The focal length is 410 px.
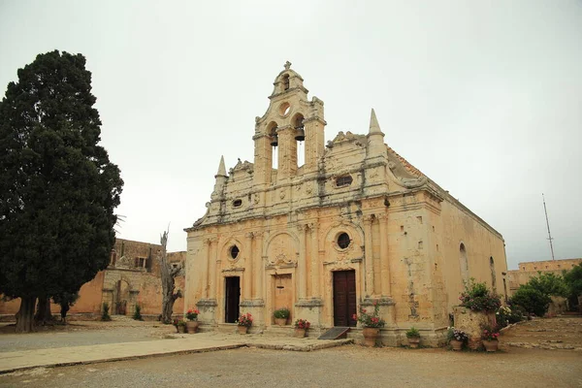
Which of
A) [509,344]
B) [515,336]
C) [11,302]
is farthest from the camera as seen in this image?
[11,302]

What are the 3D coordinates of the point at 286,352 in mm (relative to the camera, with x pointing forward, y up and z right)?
(12703, -4873, -134)

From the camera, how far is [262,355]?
39.5 feet

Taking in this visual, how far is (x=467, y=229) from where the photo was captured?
2056 cm

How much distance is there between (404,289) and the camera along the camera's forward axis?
601 inches

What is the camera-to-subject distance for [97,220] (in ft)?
67.7

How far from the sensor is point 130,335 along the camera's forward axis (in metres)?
18.8

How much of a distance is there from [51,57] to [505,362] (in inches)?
933

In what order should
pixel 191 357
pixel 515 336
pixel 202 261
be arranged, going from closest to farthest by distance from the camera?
pixel 191 357 < pixel 515 336 < pixel 202 261

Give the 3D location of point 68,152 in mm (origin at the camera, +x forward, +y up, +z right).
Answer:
(19469, 1941, -10484)

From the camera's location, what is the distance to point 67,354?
11.1 m

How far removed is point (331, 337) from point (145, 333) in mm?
9833

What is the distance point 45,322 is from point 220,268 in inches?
414

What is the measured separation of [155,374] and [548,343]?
42.3 ft

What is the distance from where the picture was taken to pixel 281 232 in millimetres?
19422

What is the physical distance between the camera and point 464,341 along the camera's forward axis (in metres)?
13.3

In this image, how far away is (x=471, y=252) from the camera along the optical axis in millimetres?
20625

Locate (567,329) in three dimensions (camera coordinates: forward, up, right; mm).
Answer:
(19344, -6331, 12958)

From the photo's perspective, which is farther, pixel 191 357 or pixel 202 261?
pixel 202 261

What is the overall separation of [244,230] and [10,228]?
34.4ft

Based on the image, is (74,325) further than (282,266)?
Yes

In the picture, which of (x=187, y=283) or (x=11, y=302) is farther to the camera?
(x=11, y=302)

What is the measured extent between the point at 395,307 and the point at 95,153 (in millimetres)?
16957
